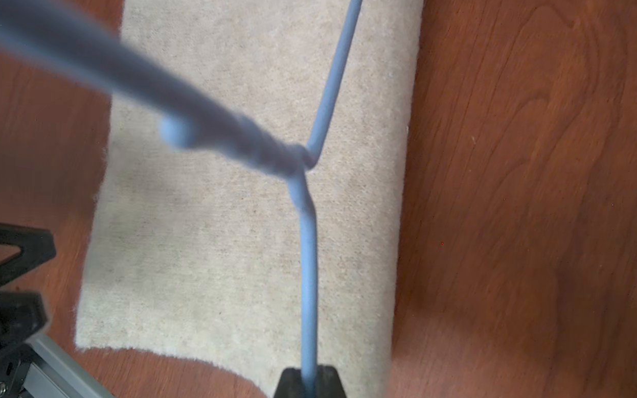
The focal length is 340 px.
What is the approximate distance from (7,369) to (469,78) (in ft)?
1.433

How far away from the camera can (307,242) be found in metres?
0.088

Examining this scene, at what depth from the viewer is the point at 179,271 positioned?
20.2 centimetres

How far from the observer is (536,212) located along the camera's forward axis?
0.614 ft

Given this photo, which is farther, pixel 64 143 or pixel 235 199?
pixel 64 143

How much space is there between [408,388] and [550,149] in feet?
0.477

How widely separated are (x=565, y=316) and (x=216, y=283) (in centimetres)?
18.0

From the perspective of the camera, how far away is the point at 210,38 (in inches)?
9.44

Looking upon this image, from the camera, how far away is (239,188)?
0.616 ft

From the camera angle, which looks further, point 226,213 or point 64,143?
point 64,143

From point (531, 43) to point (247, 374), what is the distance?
0.233m

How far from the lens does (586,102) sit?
0.613 feet

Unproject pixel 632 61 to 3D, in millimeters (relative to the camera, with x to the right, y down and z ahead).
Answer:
(164, -67, 182)

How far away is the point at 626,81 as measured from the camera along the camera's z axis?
18.2 centimetres

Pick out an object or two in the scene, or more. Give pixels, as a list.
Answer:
- hanger [310,263]

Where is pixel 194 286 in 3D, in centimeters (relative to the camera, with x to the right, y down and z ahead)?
(-7.1, 4.6, 19.5)

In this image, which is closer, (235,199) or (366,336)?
(366,336)

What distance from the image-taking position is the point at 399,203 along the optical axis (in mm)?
171
